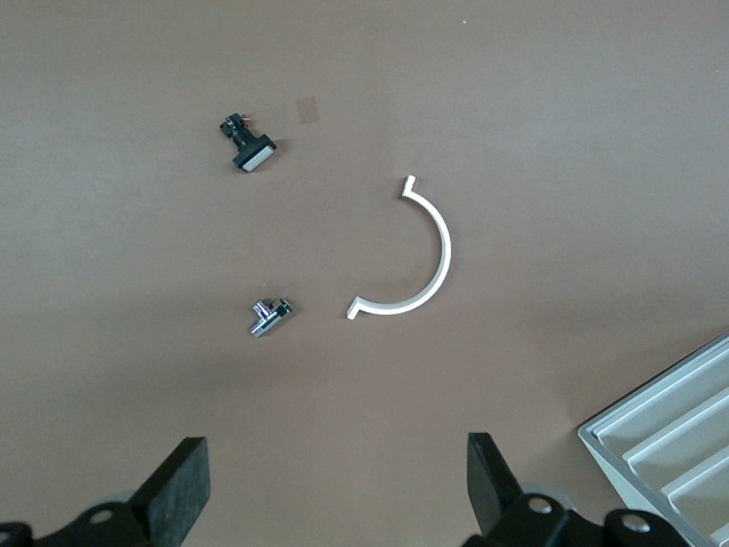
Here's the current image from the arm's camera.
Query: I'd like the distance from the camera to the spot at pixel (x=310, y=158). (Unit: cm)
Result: 54.5
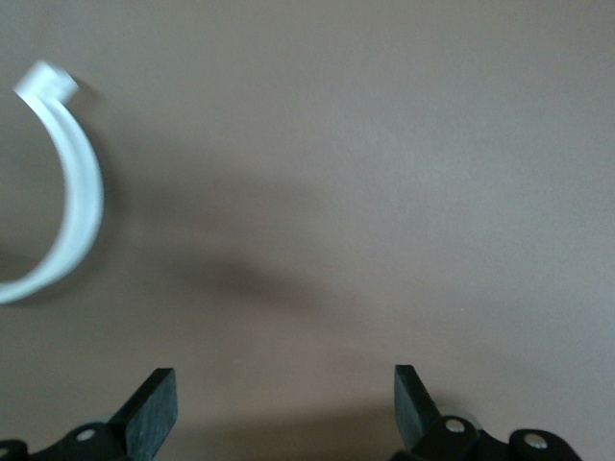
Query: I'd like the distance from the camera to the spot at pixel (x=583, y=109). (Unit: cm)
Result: 25.6
